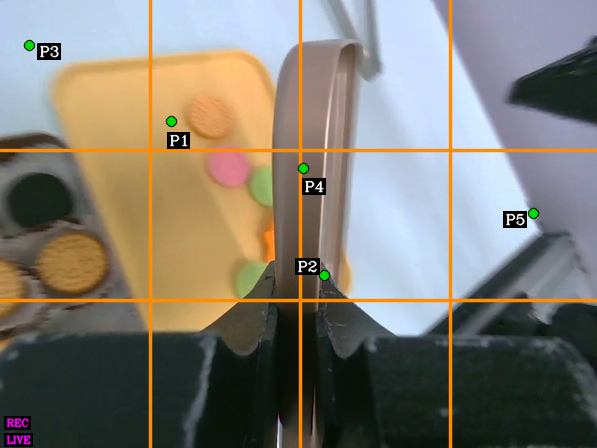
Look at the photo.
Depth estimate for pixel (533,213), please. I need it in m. Around 0.658 m.
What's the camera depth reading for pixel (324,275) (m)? Its depth is about 0.124 m.
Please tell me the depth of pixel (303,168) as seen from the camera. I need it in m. It's roughly 0.081 m from the lens.
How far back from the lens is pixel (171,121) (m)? Close to 0.365 m.
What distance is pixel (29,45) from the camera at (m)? Maybe 0.320 m.
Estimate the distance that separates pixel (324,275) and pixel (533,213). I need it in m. Just about 0.677 m.
